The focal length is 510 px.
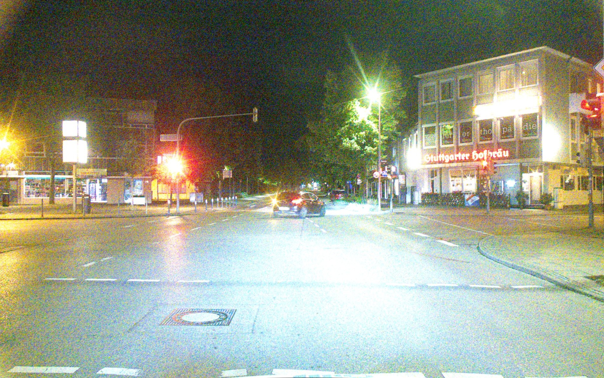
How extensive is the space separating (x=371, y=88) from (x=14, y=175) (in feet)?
115

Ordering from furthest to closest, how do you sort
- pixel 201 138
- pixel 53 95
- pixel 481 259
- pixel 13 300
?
pixel 201 138
pixel 53 95
pixel 481 259
pixel 13 300

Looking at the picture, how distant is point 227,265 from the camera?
10146 mm

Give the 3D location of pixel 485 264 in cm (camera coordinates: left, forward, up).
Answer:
(-380, 1081, -160)

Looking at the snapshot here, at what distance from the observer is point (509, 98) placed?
116 ft

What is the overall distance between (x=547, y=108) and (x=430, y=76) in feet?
31.6

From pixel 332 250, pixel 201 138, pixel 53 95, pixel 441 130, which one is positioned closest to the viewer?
pixel 332 250

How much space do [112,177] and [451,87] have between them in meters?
33.7

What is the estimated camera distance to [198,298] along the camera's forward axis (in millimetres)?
7020

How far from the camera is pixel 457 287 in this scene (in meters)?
8.23

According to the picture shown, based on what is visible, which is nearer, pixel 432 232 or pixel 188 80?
pixel 432 232

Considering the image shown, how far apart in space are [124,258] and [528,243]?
10.3 meters

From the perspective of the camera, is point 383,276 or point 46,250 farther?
point 46,250

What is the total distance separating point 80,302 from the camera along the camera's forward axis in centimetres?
668

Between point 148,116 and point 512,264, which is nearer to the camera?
point 512,264

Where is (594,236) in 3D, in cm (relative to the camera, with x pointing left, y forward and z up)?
(-885, 1565, -148)

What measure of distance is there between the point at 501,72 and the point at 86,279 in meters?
33.8

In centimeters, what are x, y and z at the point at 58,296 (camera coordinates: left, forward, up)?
(347, 709, -147)

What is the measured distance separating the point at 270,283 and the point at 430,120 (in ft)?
112

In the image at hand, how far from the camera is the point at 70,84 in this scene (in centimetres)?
4243

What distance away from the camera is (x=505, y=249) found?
41.0 feet

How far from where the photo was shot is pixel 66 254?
11672mm

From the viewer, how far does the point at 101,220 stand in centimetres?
2597
